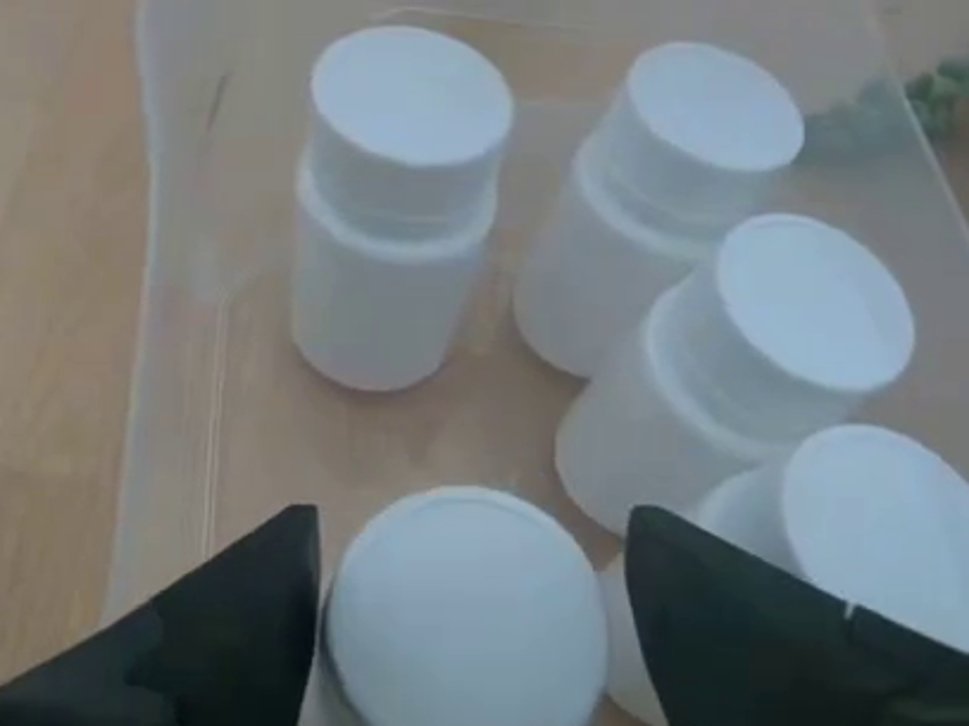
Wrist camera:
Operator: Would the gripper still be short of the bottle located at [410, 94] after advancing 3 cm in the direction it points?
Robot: yes
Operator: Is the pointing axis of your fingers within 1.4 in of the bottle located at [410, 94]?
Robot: no
